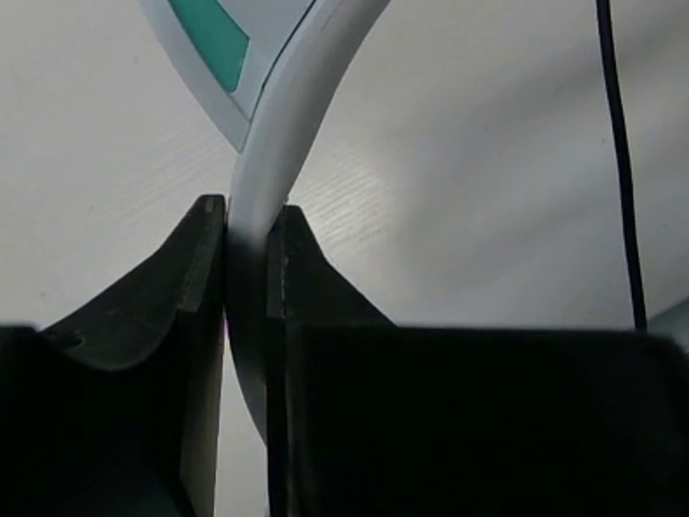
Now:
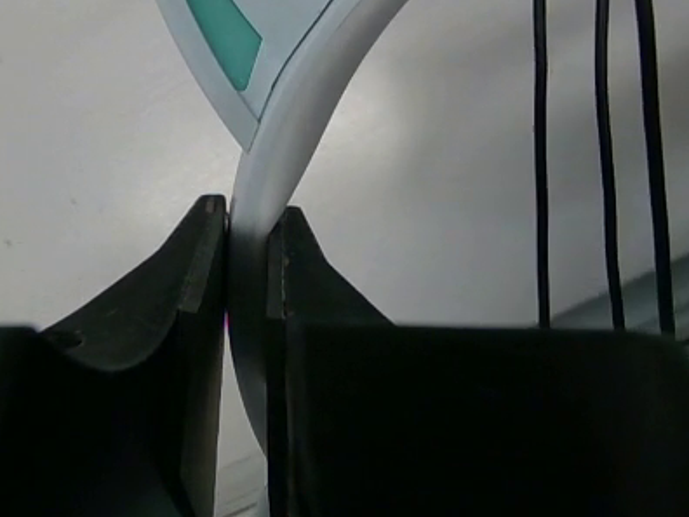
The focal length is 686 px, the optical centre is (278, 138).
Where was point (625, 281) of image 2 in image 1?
hidden
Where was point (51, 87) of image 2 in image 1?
[20, 180]
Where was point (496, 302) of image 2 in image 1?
hidden
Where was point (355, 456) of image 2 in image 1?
on the gripper
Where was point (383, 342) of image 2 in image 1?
on the gripper
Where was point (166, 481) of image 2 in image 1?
on the gripper
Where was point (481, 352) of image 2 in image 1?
on the gripper
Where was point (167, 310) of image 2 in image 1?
on the gripper
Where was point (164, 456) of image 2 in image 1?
on the gripper
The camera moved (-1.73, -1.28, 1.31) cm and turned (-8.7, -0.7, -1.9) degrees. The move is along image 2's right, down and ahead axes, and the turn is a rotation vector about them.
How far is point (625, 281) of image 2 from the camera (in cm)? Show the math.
In image 1: hidden, so can't triangulate
Estimated depth ~ 32.8 cm
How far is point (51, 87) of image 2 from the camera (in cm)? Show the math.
In image 1: (20, 180)
Lens distortion: small
Corrected for the turn = (20, 180) rotated by (8.7, 0.7, 1.9) degrees = (29, 67)
Parallax in x = 29 - 51 = -22 px
Pixels from centre = 29 - 278 = -249 px
Depth = (focal length * move right - pixels from centre * move ahead) / parallax = (686 * (-1.73) - (-249) * 1.31) / (-22) = (-1186.78 - (-326.19)) / (-22) = -860.59 / (-22) = 39.1 cm
